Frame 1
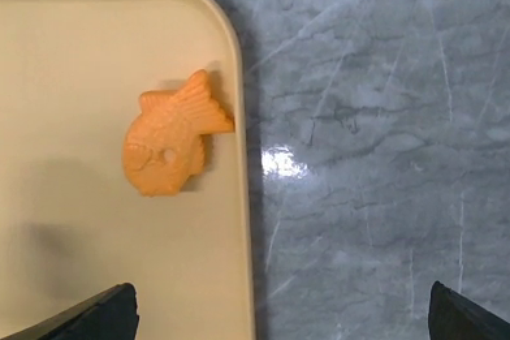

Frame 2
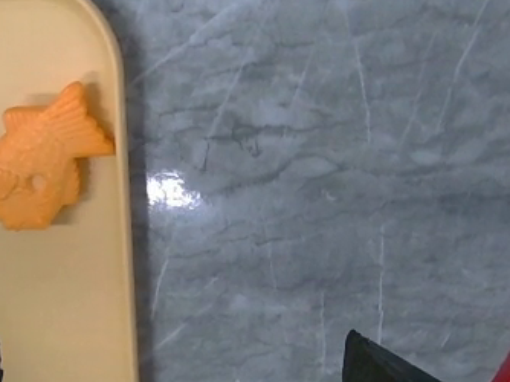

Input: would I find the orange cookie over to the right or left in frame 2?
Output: left
